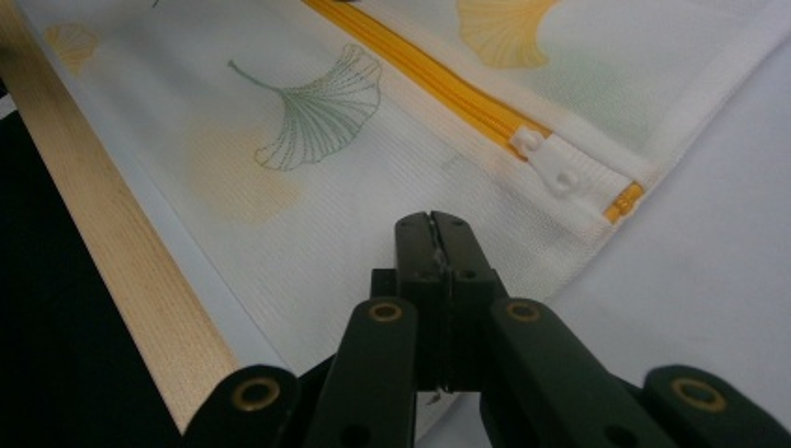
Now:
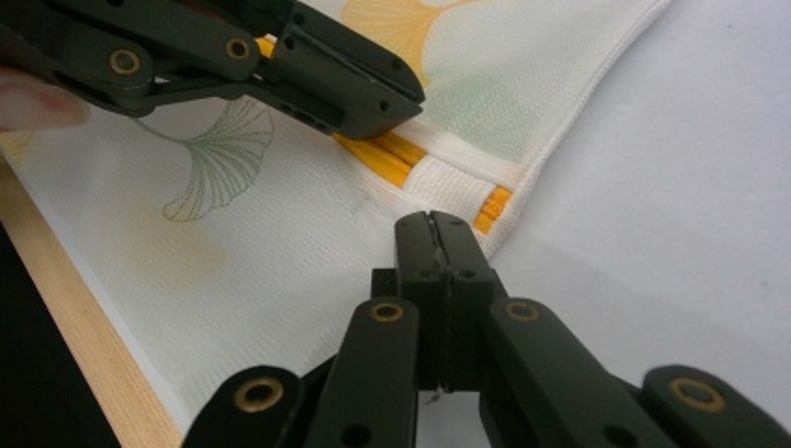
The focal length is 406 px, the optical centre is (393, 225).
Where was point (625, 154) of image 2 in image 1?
[740, 174]
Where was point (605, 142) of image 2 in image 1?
[719, 160]
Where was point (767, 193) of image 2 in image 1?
out of view
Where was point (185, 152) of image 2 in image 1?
[274, 100]
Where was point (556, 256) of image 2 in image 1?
[665, 259]
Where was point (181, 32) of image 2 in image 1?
moved
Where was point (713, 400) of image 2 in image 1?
on the gripper
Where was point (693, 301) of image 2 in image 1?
out of view
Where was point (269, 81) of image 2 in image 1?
moved
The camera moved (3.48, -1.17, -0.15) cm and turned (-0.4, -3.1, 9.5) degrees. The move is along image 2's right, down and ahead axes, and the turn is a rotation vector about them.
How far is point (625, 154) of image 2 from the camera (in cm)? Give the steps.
Same point in image 1: (740, 174)
Lens distortion: small
With the camera's turn undone = (740, 174) rotated by (0.4, 3.1, -9.5) degrees = (766, 107)
Disparity in x = 766 - 625 = 141 px
Pixels from centre = 766 - 393 = 373 px
Depth = (focal length * move right - pixels from centre * move ahead) / disparity = (406 * 3.48 - 373 * (-0.15)) / 141 = (1412.88 - (-55.95)) / 141 = 1468.83 / 141 = 10.4 cm
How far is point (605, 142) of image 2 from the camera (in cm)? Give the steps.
Same point in image 1: (719, 160)
Lens distortion: small
With the camera's turn undone = (719, 160) rotated by (0.4, 3.1, -9.5) degrees = (741, 97)
Disparity in x = 741 - 605 = 136 px
Pixels from centre = 741 - 393 = 348 px
Depth = (focal length * move right - pixels from centre * move ahead) / disparity = (406 * 3.48 - 348 * (-0.15)) / 136 = (1412.88 - (-52.2)) / 136 = 1465.08 / 136 = 10.8 cm
